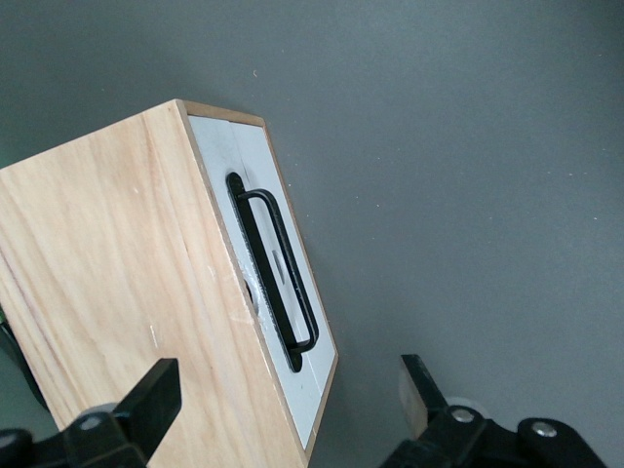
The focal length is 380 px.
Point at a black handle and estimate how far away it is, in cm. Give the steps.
Position in the image: (293, 346)
Edges: (250, 190), (305, 351)
Span in the image = sqrt((305 - 250)^2 + (351 - 190)^2) = 170 px
Real span: about 16.4 cm
Distance = focal length * real span / span in the image = 380 * 16.4 / 170 = 36.7 cm
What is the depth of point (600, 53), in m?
0.40
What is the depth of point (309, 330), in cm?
36.4
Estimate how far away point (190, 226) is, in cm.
31.2
